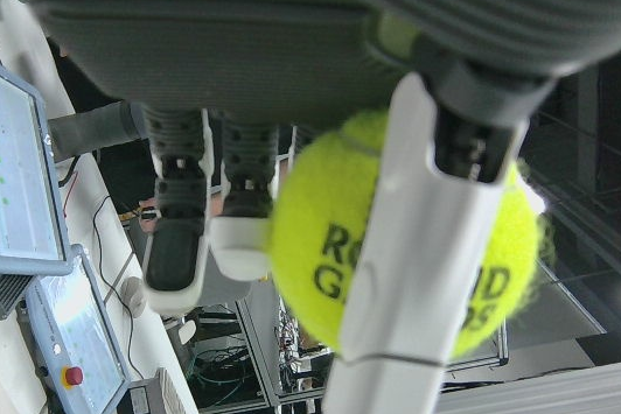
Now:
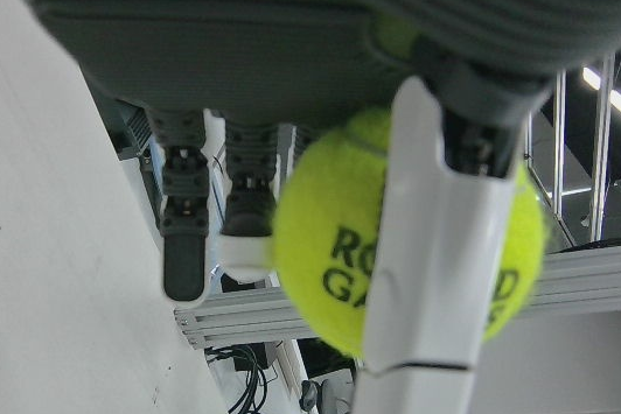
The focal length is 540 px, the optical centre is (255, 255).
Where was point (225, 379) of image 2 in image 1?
out of view
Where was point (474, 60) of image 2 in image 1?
on the gripper
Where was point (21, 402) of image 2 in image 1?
out of view
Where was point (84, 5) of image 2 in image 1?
on the gripper
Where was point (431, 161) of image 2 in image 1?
moved
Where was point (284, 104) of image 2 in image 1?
on the gripper
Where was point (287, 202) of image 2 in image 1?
moved
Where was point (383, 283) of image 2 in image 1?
moved
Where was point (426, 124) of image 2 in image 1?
moved
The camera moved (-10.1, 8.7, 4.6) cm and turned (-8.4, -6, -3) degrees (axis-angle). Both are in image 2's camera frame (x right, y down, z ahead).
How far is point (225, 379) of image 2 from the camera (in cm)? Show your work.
In image 1: out of view, so can't triangulate
Depth ~ 102.3 cm
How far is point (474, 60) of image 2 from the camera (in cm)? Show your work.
In image 1: it moves with the camera, so can't triangulate
Depth ~ 8.0 cm
